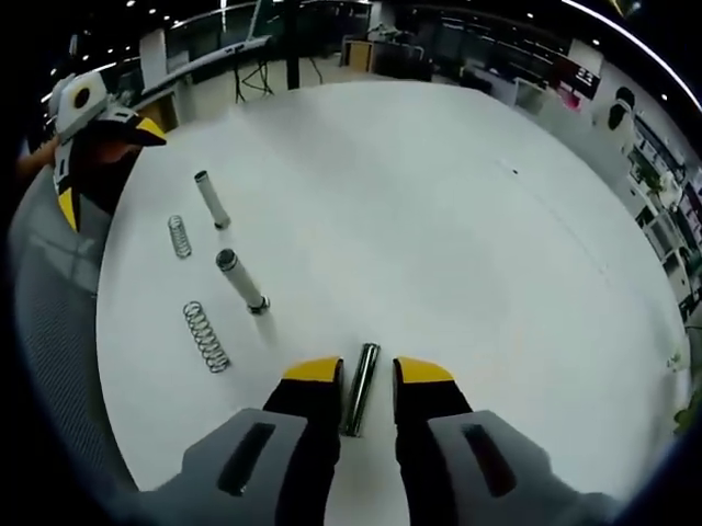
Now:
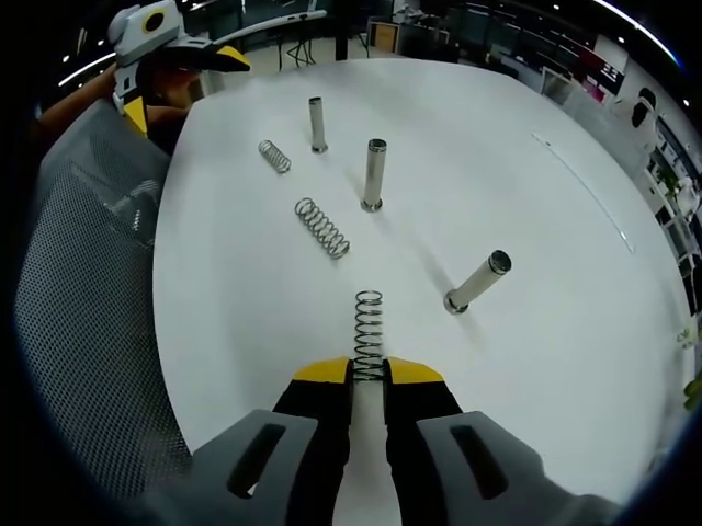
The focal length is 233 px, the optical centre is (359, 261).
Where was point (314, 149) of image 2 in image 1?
[216, 226]
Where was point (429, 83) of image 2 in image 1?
[381, 112]
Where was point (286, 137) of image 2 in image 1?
[200, 206]
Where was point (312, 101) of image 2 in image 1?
[198, 177]
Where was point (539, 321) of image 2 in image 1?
hidden
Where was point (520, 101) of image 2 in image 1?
[491, 121]
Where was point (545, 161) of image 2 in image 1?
[514, 200]
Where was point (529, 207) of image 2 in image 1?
[480, 282]
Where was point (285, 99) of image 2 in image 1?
[217, 147]
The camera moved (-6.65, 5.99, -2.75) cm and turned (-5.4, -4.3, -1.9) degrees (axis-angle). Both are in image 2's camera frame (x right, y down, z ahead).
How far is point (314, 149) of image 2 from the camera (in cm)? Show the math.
Same point in image 1: (216, 226)
Lens distortion: too large to triangulate
Estimated depth ≈ 21.3 cm
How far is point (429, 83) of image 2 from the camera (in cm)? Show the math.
Same point in image 1: (381, 112)
Lens distortion: too large to triangulate
Estimated depth ≈ 36.2 cm
